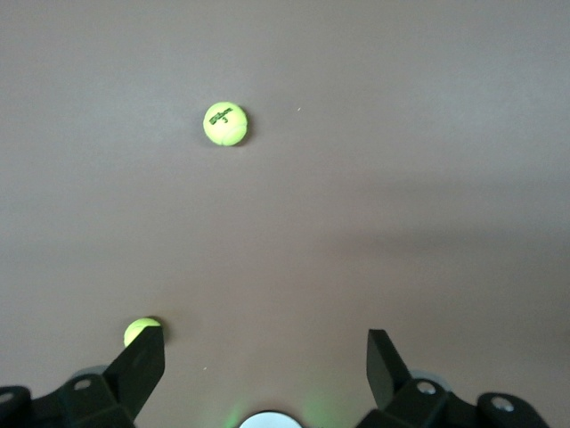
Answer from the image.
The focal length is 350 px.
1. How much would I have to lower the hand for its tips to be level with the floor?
The drop is 459 millimeters.
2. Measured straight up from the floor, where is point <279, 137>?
It's 0 millimeters up.
